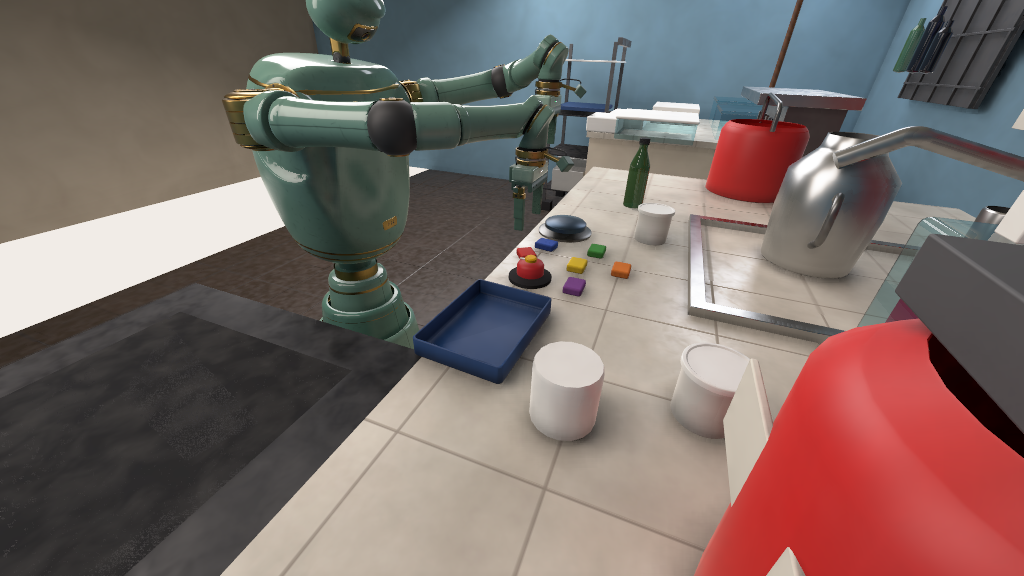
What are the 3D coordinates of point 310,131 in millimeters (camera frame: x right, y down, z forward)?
(-351, -273, 676)

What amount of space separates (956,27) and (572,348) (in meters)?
3.47

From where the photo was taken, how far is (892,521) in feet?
0.51

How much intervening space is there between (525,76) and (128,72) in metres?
4.28

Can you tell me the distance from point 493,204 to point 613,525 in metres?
3.81

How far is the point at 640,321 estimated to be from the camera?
73.3cm

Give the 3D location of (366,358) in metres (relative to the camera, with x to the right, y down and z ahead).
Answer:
(-0.233, 0.113, 0.621)

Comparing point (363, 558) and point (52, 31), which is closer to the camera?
point (363, 558)

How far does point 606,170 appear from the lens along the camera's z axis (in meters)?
1.76

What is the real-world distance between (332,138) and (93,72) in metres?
4.28

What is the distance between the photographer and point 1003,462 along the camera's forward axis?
14.7 centimetres

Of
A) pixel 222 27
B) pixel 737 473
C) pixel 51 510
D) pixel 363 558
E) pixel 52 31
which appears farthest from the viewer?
pixel 222 27

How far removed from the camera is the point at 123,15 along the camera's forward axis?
128.95 inches

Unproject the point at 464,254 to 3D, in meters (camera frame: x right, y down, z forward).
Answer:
(-0.366, -0.258, 2.986)

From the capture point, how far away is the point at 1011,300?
165 millimetres

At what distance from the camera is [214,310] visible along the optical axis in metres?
0.72

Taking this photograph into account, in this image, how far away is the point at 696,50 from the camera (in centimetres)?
360.0

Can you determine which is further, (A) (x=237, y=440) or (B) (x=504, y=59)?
(B) (x=504, y=59)

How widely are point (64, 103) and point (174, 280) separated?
6.630 feet

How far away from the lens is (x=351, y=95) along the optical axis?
87.9cm

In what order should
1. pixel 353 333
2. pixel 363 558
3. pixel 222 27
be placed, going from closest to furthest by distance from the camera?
pixel 363 558
pixel 353 333
pixel 222 27

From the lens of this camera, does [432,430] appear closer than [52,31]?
Yes

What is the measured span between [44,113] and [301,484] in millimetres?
4494
